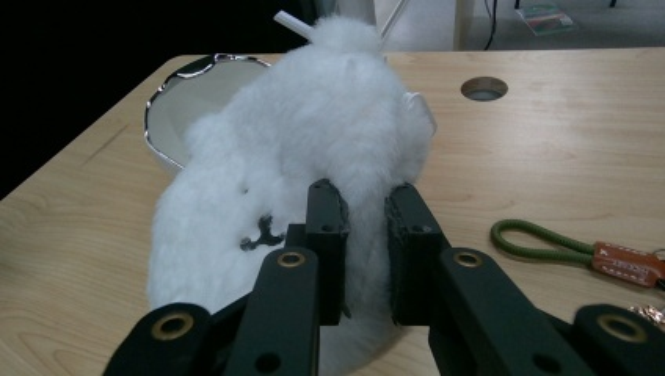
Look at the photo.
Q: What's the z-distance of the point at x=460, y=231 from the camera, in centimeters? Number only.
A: 27.1
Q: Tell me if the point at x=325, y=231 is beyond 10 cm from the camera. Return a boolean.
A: false
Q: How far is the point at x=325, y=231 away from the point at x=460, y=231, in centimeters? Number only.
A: 22.2
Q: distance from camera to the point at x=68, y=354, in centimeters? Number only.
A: 26.8
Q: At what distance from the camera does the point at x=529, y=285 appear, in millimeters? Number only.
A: 231
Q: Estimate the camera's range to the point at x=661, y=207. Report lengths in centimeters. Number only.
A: 24.9
